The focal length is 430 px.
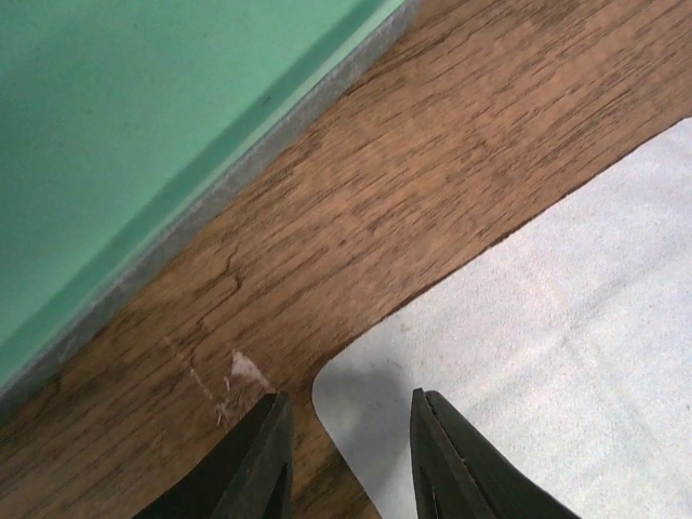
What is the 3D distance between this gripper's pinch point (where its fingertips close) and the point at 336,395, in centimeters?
0.7

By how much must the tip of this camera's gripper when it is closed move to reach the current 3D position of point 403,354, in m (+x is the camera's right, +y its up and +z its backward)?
(0.012, 0.013, -0.008)

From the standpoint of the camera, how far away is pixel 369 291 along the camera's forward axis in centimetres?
10.3

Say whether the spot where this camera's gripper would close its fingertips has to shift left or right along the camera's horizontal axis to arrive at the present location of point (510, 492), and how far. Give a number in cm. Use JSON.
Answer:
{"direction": "right", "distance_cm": 2.0}

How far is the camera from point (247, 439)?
0.069 metres

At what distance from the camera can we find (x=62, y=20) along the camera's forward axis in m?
0.097

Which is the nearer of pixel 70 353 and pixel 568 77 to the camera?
pixel 70 353

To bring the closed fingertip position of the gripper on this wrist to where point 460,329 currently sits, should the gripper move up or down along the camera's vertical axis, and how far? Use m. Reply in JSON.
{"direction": "up", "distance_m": 0.018}

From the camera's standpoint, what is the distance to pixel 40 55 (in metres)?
0.096

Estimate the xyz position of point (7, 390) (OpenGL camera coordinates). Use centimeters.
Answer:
(-6.3, -2.4, -7.7)

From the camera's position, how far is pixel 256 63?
10.2cm

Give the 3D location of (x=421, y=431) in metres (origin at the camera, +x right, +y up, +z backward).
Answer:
(0.014, -0.034, -0.085)

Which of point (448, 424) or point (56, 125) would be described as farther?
point (56, 125)

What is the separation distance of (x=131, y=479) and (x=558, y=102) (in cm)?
14.1

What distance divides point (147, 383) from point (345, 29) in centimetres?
9.6

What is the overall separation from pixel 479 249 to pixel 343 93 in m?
0.052

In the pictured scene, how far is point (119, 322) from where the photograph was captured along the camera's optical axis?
0.313 ft

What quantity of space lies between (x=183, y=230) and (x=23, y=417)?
0.181 ft

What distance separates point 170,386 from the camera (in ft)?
0.314

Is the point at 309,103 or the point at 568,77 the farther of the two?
the point at 568,77

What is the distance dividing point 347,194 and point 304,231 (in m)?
0.014

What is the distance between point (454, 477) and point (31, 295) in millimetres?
93

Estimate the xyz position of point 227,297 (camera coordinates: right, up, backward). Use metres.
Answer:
(-0.029, -0.008, -0.099)

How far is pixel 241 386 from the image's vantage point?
98mm

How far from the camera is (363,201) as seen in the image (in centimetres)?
10.5
